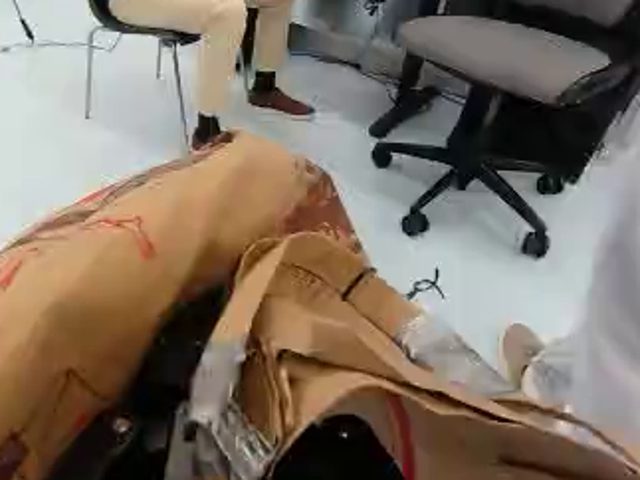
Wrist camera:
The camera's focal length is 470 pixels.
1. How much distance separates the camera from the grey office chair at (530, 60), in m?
The camera is 1.32 m from the grey office chair at (530, 60).
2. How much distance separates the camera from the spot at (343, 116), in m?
The camera is 2.10 m from the spot at (343, 116).
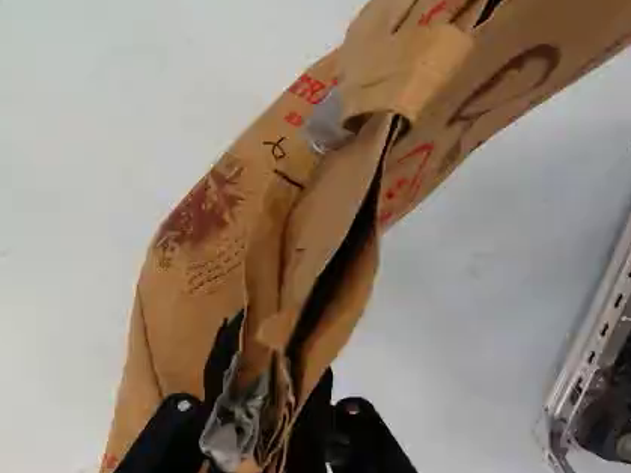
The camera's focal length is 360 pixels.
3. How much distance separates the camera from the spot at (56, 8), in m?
The camera is 0.62 m from the spot at (56, 8).
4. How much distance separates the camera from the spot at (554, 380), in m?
The camera is 0.72 m from the spot at (554, 380).
